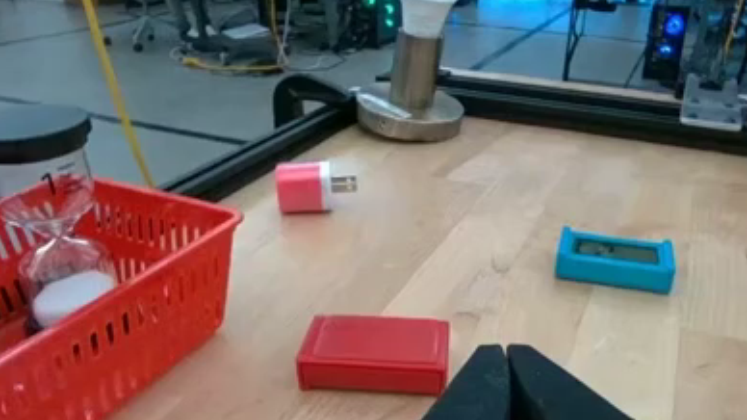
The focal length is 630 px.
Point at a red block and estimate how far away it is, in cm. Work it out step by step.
Pixel: (374, 351)
Opposite edges: (299, 350), (447, 357)
Size in the image = √((447 − 299)² + (357 − 350)²) = 148 px
Real size ≈ 6.0 cm
Distance from the camera = focal length × real size / size in the image = 630 × 6.0 / 148 = 25.5 cm
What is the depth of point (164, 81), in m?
3.475
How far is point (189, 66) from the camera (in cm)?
371.8
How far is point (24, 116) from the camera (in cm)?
24.4
